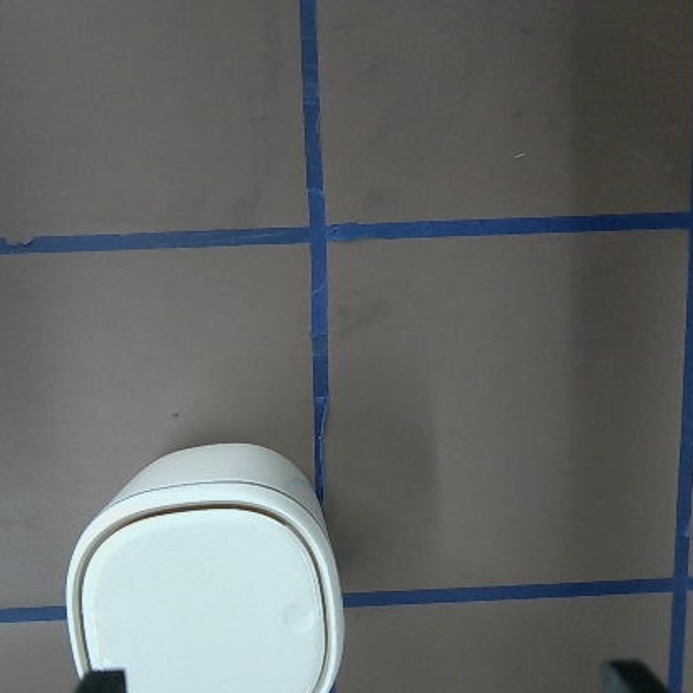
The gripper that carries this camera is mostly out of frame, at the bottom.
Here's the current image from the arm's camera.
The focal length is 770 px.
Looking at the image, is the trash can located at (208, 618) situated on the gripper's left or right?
Left.
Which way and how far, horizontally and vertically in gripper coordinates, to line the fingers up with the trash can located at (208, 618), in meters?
0.056 meters to the left / 0.061 meters down.
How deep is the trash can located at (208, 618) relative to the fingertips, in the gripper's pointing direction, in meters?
0.196 meters.
